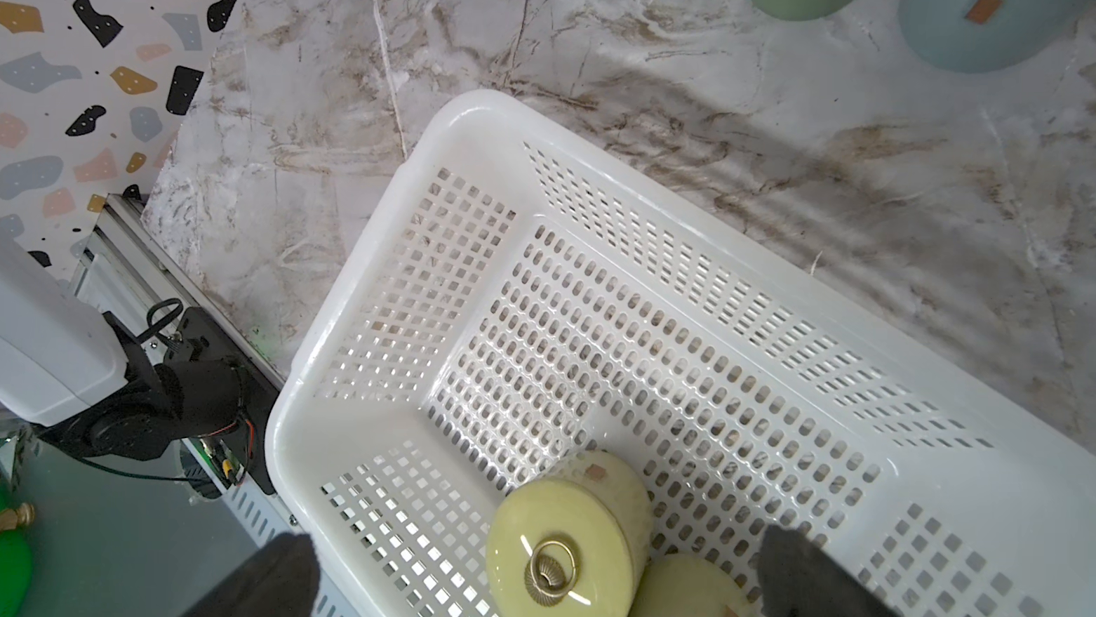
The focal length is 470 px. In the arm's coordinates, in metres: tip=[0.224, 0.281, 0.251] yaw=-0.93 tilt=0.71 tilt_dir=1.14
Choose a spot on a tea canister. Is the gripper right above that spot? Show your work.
Tea canister: pixel (566, 547)
Going straight down, the gripper lands at: (680, 422)
Gap right in the image ≈ -0.043 m
Gap up in the image ≈ -0.046 m
Image right, in the arm's axes = (cos(yaw), sin(yaw)) = (cos(-0.93), sin(-0.93)) = (0.598, -0.802)
Image up, in the arm's axes = (-sin(yaw), cos(yaw)) = (0.802, 0.598)
Move = gap right · image right + gap up · image up = -0.043 · (0.598, -0.802) + (-0.046) · (0.802, 0.598) = (-0.063, 0.007) m
New position = tip + move = (0.224, 0.281) + (-0.063, 0.007) = (0.161, 0.288) m
Distance to move = √((-0.063)² + 0.007²) = 0.063 m
Lined up (within 0.02 m)? 0.063 ≥ 0.02, so no
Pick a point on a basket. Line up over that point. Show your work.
Basket: pixel (547, 313)
Going straight down, the gripper lands at: (680, 422)
Gap right in the image ≈ -0.091 m
Gap up in the image ≈ 0.069 m
Image right, in the arm's axes = (cos(yaw), sin(yaw)) = (cos(-0.93), sin(-0.93)) = (0.598, -0.802)
Image up, in the arm's axes = (-sin(yaw), cos(yaw)) = (0.802, 0.598)
Move = gap right · image right + gap up · image up = -0.091 · (0.598, -0.802) + 0.069 · (0.802, 0.598) = (0.001, 0.114) m
New position = tip + move = (0.224, 0.281) + (0.001, 0.114) = (0.225, 0.395) m
Distance to move = √(0.001² + 0.114²) = 0.114 m
Lined up before moving (within 0.02 m)? 0.114 ≥ 0.02, so no
